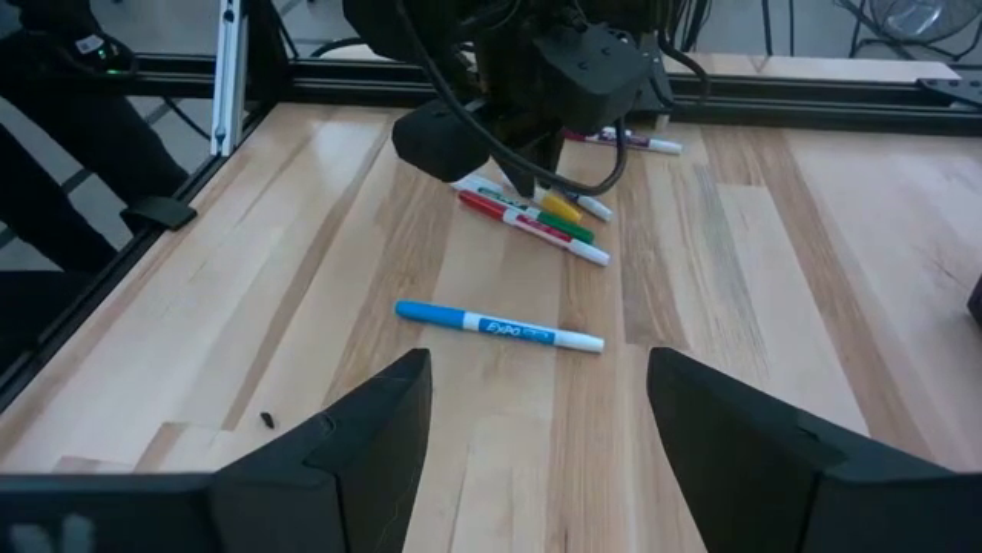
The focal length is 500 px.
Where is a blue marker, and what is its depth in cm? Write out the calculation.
Location: (451, 317)
Endpoints: (396, 306), (601, 347)
Apparent size = sqrt((601 - 396)**2 + (347 - 306)**2) = 209 px
Real size ~ 13.4 cm
Distance from the camera = focal length * real size / apparent size = 500 * 13.4 / 209 = 32.1 cm
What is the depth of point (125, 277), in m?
0.363
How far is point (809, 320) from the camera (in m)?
0.328
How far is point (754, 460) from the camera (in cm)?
6.9
